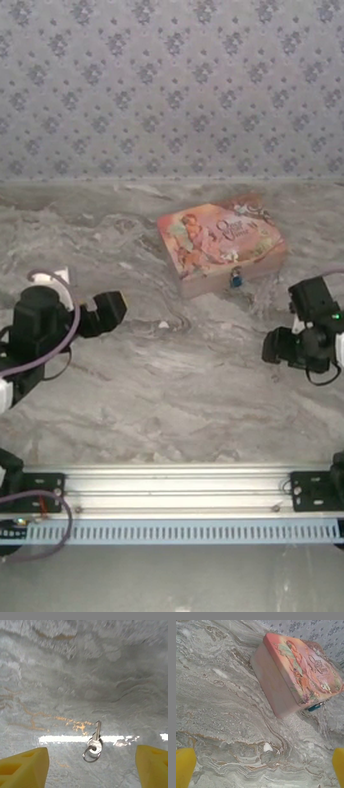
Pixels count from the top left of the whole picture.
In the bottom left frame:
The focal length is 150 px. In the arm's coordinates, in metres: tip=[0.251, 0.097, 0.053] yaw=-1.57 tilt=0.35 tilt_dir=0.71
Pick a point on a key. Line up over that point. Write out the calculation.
Key: pixel (96, 737)
Spot straight below the gripper: (102, 728)
Offset right in the picture ≈ -0.005 m
Offset up in the picture ≈ -0.009 m
Picture right, in the arm's axes = (cos(yaw), sin(yaw)) = (cos(-1.57), sin(-1.57)) = (0.001, -1.000)
Picture up, in the arm's axes = (-sin(yaw), cos(yaw)) = (1.000, 0.001)
Move = offset right · picture right + offset up · picture up = -0.005 · (0.001, -1.000) + (-0.009) · (1.000, 0.001) = (-0.009, 0.005) m
New position = tip + move = (0.251, 0.097) + (-0.009, 0.005) = (0.242, 0.102) m
Distance to move = √((-0.009)² + 0.005²) = 0.010 m
Lined up before moving (within 0.02 m)? 0.010 < 0.02, so yes
